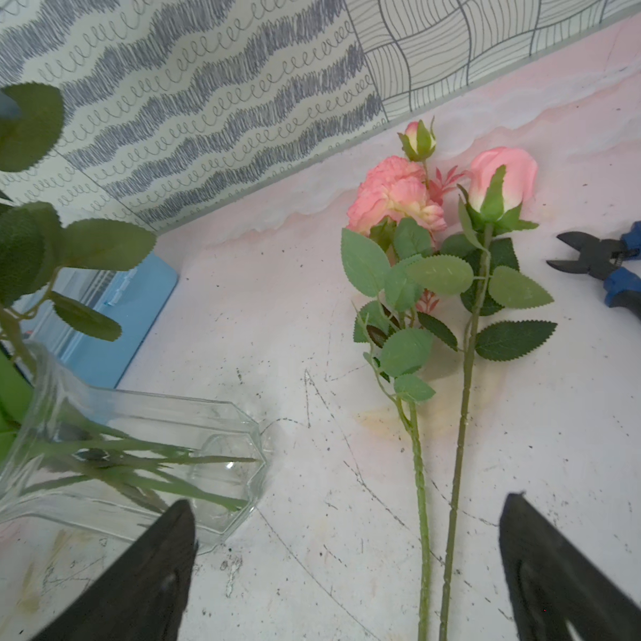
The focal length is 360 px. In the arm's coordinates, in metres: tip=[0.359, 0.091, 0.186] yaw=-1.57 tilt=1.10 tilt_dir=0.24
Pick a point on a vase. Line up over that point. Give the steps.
Vase: pixel (109, 452)
Where the gripper would land: (459, 548)
Error right in the image ~ -0.180 m
Error up in the image ~ 0.043 m
Image right, in the arm's axes = (cos(yaw), sin(yaw)) = (cos(-1.57), sin(-1.57)) = (0.001, -1.000)
Image up, in the arm's axes = (-sin(yaw), cos(yaw)) = (1.000, 0.001)
Move = error right * image right + error up * image up = -0.180 * (0.001, -1.000) + 0.043 * (1.000, 0.001) = (0.043, 0.180) m
New position = tip + move = (0.359, 0.091) + (0.043, 0.180) = (0.402, 0.271) m
Length of the move = sqrt(0.043**2 + 0.180**2) = 0.185 m
Lined up before moving (within 0.02 m)? 0.185 >= 0.02, so no
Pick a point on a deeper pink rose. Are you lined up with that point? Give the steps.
Deeper pink rose: pixel (505, 156)
Where the gripper would land: (459, 548)
Error right in the image ~ 0.085 m
Error up in the image ~ 0.234 m
Image right, in the arm's axes = (cos(yaw), sin(yaw)) = (cos(-1.57), sin(-1.57)) = (0.001, -1.000)
Image up, in the arm's axes = (-sin(yaw), cos(yaw)) = (1.000, 0.001)
Move = error right * image right + error up * image up = 0.085 * (0.001, -1.000) + 0.234 * (1.000, 0.001) = (0.234, -0.085) m
New position = tip + move = (0.359, 0.091) + (0.234, -0.085) = (0.593, 0.006) m
Length of the move = sqrt(0.234**2 + (-0.085)**2) = 0.249 m
Lined up (within 0.02 m)? 0.249 >= 0.02, so no
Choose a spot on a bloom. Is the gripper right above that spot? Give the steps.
Bloom: pixel (391, 192)
Where the gripper would land: (459, 548)
Error right in the image ~ 0.000 m
Error up in the image ~ 0.213 m
Image right, in the arm's axes = (cos(yaw), sin(yaw)) = (cos(-1.57), sin(-1.57)) = (0.001, -1.000)
Image up, in the arm's axes = (-sin(yaw), cos(yaw)) = (1.000, 0.001)
Move = error right * image right + error up * image up = 0.000 * (0.001, -1.000) + 0.213 * (1.000, 0.001) = (0.213, 0.000) m
New position = tip + move = (0.359, 0.091) + (0.213, 0.000) = (0.572, 0.091) m
Length of the move = sqrt(0.213**2 + 0.000**2) = 0.213 m
Lined up (within 0.02 m)? 0.213 >= 0.02, so no
